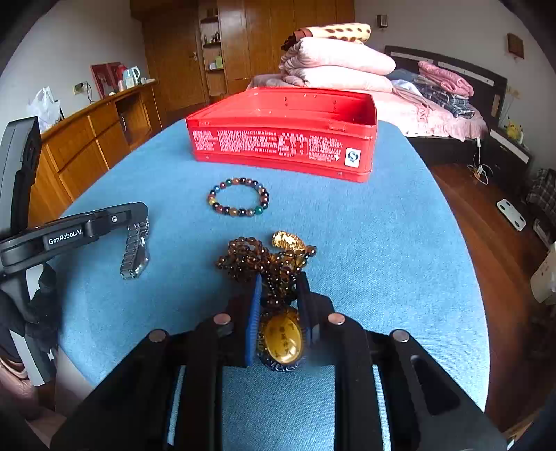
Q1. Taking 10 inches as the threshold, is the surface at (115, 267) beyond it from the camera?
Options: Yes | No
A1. No

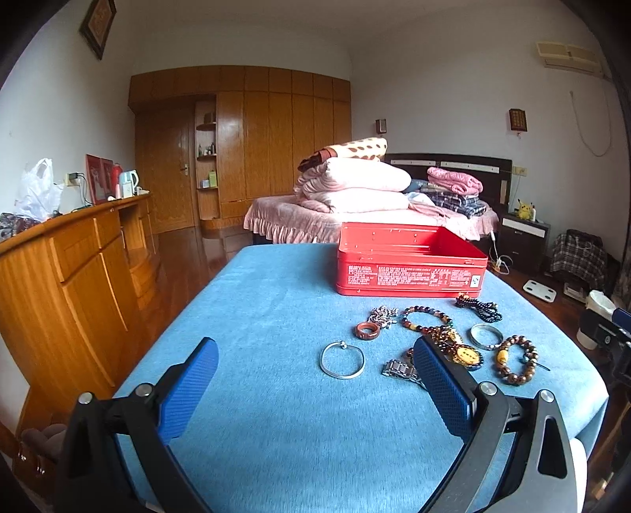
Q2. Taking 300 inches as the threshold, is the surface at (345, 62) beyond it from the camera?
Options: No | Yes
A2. No

